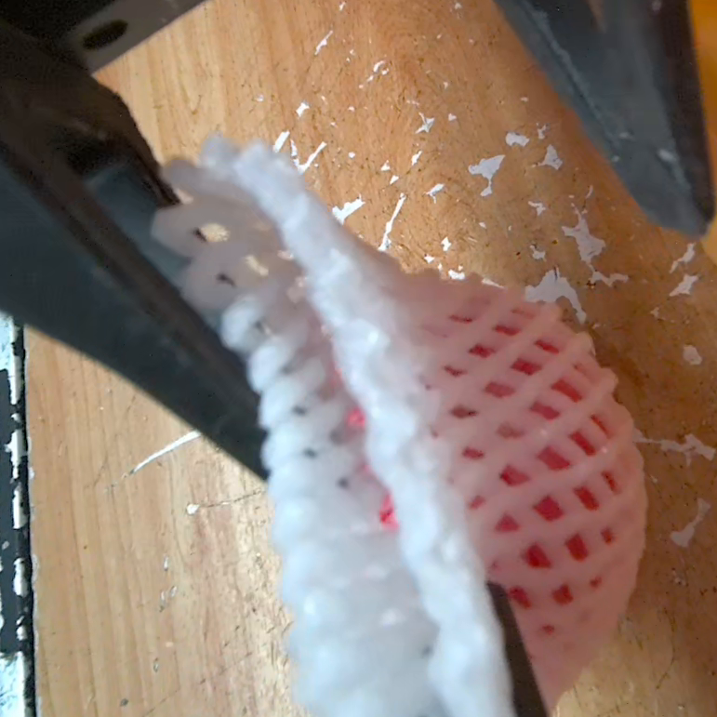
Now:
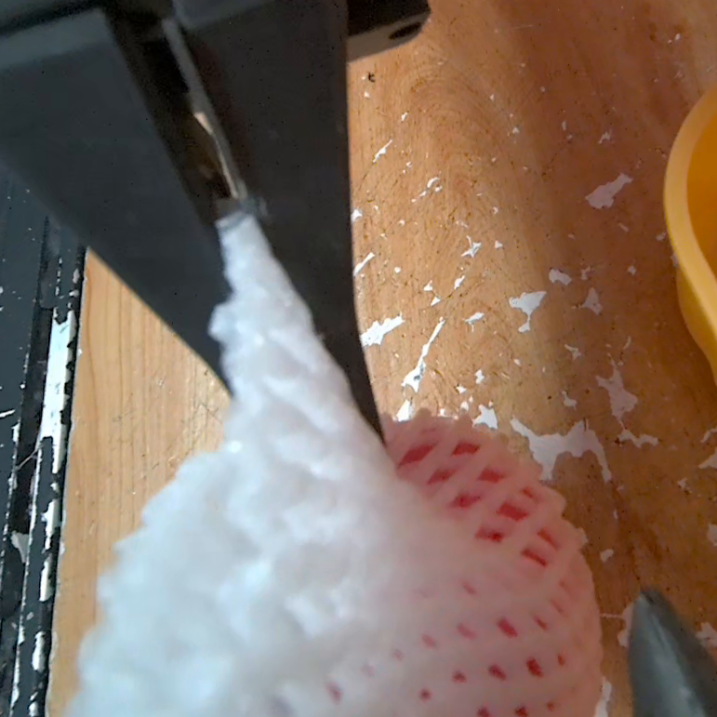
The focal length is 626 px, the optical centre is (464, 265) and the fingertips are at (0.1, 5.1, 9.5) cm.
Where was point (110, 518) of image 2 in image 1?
[80, 437]
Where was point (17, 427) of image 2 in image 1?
out of view
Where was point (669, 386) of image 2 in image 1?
[633, 225]
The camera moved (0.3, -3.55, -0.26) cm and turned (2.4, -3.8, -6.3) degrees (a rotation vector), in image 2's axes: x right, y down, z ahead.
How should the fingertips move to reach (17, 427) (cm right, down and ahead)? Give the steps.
Match in image 1: out of view, so can't triangulate
Estimated depth ≈ 25.5 cm
Right of the camera ≈ -18.2 cm
Down from the camera ≈ 6.2 cm
From the fingertips = (right, down, depth) − fingertips = (-18.2, 6.2, 25.5) − (0.1, 5.1, 9.5) = (-18.3, 1.1, 16.0) cm
Would the fingertips close on that exact spot? no
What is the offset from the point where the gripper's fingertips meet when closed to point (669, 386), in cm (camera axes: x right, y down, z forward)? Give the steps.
Match in image 1: (633, 225)
Lens distortion: small, but non-square pixels can throw off triangulation
Estimated depth ≈ 21.4 cm
Right of the camera ≈ 7.0 cm
Down from the camera ≈ 3.9 cm
From the fingertips = (right, down, depth) − fingertips = (7.0, 3.9, 21.4) − (0.1, 5.1, 9.5) = (6.9, -1.2, 11.9) cm
Would the fingertips close on that exact spot? no
